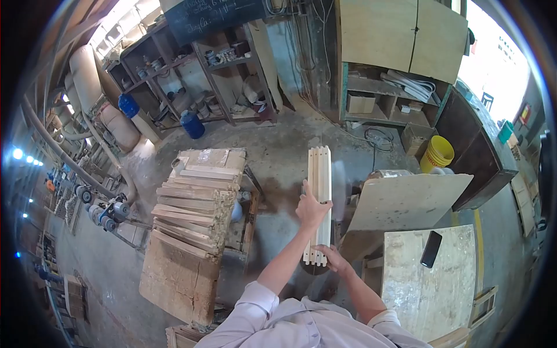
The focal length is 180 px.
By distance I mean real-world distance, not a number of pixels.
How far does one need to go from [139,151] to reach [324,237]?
3548 mm

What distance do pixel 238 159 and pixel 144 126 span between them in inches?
100.81

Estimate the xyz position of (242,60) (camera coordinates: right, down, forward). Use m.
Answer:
(-0.420, -1.273, 1.620)

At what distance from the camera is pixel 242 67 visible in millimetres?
1954

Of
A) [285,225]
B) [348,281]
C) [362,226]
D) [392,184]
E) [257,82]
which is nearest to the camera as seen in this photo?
[348,281]

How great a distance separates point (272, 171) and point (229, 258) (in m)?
0.980

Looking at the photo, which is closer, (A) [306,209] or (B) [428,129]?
(A) [306,209]

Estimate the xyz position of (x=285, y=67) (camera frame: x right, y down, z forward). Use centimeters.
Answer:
(6.4, -141.5, 200.1)

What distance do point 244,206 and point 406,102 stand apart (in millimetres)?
2235

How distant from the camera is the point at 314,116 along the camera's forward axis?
2153 mm

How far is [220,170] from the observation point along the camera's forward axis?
1.014m

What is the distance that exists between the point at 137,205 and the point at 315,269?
8.007ft

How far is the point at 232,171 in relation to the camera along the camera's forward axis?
1.003m

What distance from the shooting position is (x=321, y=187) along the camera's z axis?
0.623 metres

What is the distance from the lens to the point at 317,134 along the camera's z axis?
1.982 m

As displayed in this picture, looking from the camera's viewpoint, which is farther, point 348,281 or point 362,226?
point 362,226

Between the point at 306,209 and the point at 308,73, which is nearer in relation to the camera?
the point at 306,209

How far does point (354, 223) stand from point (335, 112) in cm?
168.4

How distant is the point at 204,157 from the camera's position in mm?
1130

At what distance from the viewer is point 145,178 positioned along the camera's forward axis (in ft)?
7.185

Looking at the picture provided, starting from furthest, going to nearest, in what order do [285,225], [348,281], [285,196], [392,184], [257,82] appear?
1. [257,82]
2. [285,196]
3. [285,225]
4. [392,184]
5. [348,281]

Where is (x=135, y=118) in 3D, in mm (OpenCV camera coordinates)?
(-2397, -966, 2098)

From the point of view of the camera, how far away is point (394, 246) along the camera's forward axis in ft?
1.871
